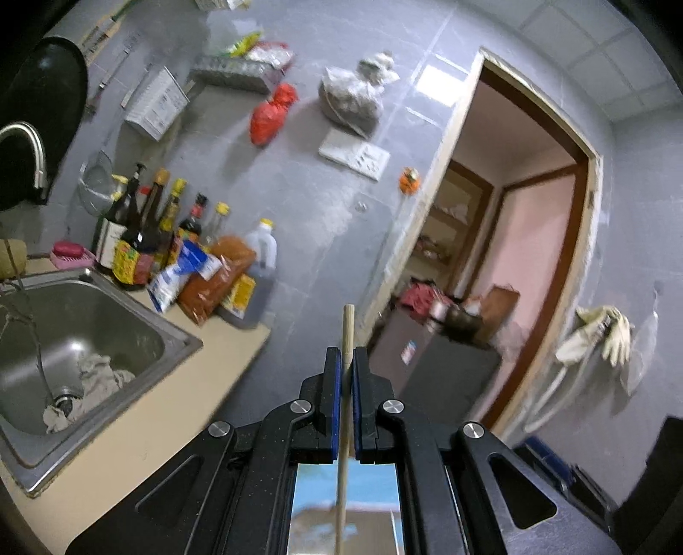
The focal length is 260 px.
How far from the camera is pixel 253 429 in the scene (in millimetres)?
72

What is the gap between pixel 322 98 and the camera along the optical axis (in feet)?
1.72

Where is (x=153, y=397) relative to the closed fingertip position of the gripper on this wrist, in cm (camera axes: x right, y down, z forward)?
(-23.7, 10.2, 11.2)

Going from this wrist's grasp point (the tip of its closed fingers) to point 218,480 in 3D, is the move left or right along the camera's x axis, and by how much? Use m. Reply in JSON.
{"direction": "left", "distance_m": 0.032}

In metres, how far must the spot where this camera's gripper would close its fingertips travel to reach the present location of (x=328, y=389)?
0.04

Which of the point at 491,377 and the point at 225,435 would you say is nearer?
the point at 225,435

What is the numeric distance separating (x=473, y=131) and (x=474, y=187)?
1.579 ft

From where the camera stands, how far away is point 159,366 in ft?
0.99

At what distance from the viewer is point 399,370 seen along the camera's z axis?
1192 mm

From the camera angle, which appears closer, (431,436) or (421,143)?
(431,436)

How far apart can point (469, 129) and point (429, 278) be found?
4.238ft

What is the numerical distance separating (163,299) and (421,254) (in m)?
1.87

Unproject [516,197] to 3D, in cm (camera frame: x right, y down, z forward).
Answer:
(129.4, -67.2, 155.9)

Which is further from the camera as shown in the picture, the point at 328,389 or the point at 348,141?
the point at 348,141

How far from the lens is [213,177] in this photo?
23.87 inches

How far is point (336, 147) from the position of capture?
1.994 ft

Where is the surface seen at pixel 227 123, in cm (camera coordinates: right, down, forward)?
(-33.0, -46.8, 58.6)

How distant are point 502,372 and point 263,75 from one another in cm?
151.3

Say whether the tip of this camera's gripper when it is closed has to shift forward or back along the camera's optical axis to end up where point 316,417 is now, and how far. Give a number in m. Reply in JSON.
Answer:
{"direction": "back", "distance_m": 0.051}

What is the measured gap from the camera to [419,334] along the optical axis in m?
1.18

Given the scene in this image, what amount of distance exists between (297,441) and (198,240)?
0.65m

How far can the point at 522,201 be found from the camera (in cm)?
147.1

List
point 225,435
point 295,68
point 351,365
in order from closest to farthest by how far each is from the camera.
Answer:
point 225,435
point 351,365
point 295,68

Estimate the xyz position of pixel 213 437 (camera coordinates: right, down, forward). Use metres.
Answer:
(-0.038, 0.044, 0.061)

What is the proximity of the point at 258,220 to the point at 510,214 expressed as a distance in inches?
69.65

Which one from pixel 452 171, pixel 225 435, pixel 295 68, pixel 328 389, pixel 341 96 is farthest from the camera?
pixel 452 171

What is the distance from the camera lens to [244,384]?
2.255ft
